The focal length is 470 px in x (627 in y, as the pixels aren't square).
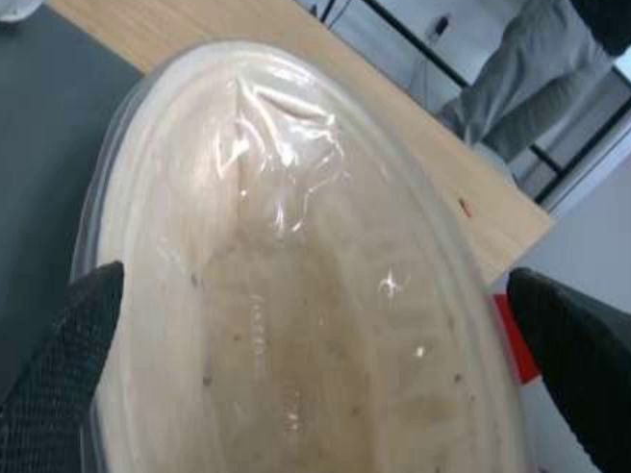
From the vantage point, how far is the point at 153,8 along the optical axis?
0.325m

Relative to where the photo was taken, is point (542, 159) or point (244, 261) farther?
point (542, 159)

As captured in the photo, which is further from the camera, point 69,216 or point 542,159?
point 542,159

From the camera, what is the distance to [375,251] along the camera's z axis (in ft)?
0.717

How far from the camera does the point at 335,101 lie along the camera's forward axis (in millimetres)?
224

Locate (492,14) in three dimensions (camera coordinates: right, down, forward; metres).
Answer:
(0.927, -0.881, 2.588)

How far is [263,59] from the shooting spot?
20.4 centimetres

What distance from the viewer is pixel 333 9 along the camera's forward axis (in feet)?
8.368

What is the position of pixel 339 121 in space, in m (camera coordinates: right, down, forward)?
(0.010, -0.041, 0.226)

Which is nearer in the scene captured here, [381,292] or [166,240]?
[166,240]

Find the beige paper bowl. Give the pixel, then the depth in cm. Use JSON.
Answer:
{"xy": [311, 341], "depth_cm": 20.1}

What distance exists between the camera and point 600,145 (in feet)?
9.489

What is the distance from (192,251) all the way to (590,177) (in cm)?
321.8

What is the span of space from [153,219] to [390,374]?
10.6 cm

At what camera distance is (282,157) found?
215mm

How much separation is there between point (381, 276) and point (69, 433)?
0.490 ft

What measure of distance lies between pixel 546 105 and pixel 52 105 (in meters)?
1.832

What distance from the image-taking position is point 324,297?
8.38 inches
